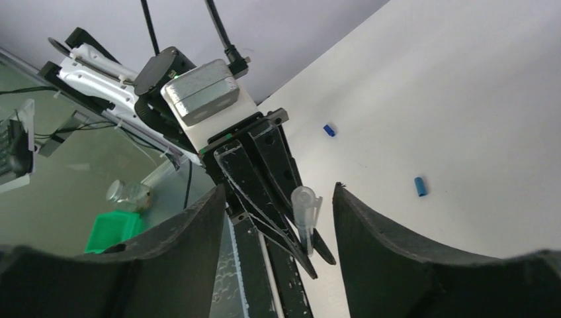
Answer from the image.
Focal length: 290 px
Q1. Which one is less deep in the scene, the spot at pixel (352, 304) or the spot at pixel (268, 144)? Return JSON.
A1. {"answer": "spot at pixel (352, 304)"}

Q2. Quick one: the spot at pixel (309, 263) nearer the lens than the spot at pixel (81, 295)? Return JSON.
A2. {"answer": false}

Q3. Tell me if the spot at pixel (401, 119) is beyond 50 inches from the camera. Return JSON.
A3. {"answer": false}

Q4. Quick one: depth of the spot at pixel (235, 189), in inches? Round it. Return JSON.
A4. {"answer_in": 9}

Q5. What depth does the camera see the spot at pixel (290, 257) at, in inches? Round it. Return JSON.
A5. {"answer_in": 21}

Q6. So how far is the spot at pixel (290, 257) from the spot at pixel (309, 263), in inches? Round it. Return JSON.
A6. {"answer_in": 13}

